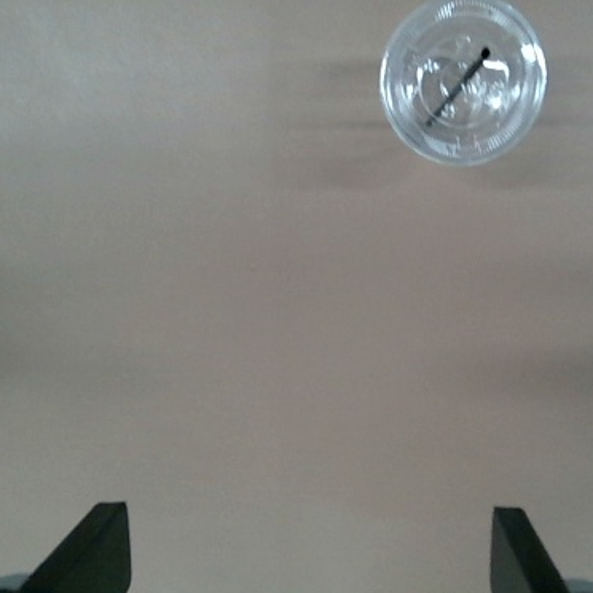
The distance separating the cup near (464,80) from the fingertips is 11 inches.
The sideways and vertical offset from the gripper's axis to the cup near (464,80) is 3 inches right and 6 inches up.
